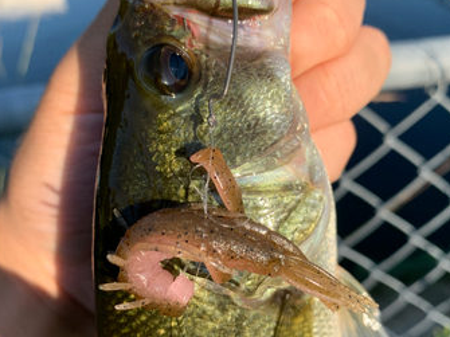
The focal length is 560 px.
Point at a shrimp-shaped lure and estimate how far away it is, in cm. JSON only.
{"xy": [215, 253], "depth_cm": 12.3}
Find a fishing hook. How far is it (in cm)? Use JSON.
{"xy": [233, 50], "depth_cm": 13.9}
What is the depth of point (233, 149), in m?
0.148
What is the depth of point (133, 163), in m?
0.149
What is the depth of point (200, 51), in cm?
14.6
